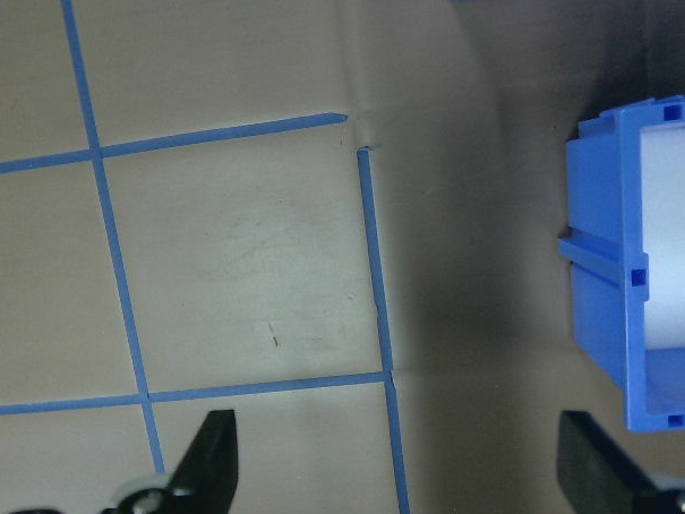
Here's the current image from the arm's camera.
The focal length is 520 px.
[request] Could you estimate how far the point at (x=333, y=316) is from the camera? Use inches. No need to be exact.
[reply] 19 inches
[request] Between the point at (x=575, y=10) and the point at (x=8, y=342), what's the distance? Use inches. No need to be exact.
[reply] 23 inches
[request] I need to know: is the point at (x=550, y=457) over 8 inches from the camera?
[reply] yes
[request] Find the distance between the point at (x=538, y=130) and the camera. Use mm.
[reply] 434 millimetres
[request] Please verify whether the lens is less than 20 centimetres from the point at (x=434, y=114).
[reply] no
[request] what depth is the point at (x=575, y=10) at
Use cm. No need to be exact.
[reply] 42 centimetres
